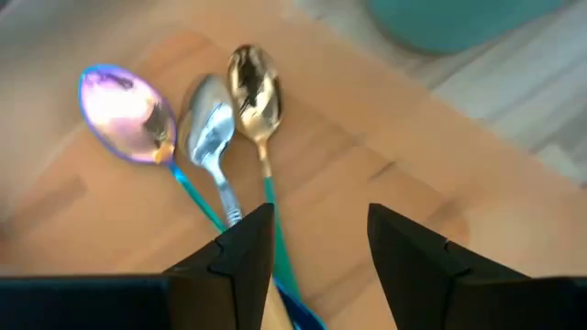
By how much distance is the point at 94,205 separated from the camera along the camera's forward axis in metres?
0.167

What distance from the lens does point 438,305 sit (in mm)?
63

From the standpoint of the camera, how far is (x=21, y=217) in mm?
165

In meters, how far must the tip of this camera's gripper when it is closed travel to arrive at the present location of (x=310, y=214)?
0.058

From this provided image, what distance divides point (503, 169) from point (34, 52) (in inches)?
11.61

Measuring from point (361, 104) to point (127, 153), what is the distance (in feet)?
0.455

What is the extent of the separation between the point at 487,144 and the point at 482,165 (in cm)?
1.4

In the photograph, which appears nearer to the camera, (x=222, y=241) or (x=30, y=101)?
(x=222, y=241)

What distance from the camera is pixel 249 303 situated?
2.88 inches

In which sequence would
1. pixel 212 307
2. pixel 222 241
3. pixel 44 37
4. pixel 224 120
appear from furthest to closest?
pixel 44 37 → pixel 224 120 → pixel 222 241 → pixel 212 307

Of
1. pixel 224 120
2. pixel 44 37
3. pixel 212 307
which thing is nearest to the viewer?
pixel 212 307

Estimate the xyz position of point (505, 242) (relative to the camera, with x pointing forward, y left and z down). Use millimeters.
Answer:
(166, -119, 42)

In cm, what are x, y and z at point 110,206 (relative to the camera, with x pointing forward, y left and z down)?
(16.7, 10.5, 2.2)

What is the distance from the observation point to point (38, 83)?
0.586ft

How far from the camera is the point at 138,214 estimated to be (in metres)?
0.166

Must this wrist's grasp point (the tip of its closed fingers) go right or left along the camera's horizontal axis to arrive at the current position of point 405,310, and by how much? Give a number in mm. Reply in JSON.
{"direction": "right", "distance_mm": 19}

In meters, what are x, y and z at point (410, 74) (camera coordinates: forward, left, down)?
(0.185, -0.072, -0.059)

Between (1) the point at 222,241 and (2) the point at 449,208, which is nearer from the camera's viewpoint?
(1) the point at 222,241

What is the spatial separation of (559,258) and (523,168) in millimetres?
53

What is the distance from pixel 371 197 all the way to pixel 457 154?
59mm

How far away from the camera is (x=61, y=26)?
0.186 metres

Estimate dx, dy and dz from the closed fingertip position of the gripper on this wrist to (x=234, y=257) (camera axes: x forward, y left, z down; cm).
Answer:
(-4.2, 2.4, 0.1)

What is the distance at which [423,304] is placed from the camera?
6.9cm

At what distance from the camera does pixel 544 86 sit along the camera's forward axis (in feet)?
0.609

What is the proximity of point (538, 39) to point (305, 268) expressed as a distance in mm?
209

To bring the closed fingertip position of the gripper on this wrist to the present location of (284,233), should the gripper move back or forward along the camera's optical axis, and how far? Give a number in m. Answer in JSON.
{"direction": "forward", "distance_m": 0.056}
